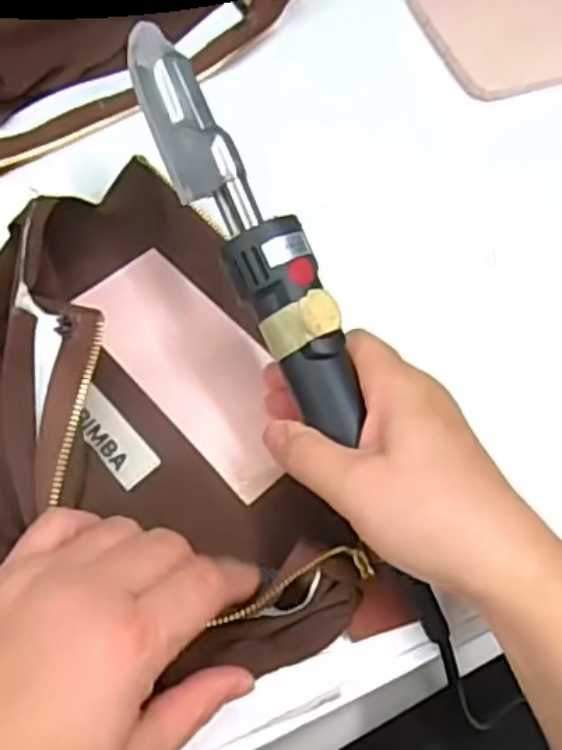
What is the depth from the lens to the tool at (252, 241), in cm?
34.6
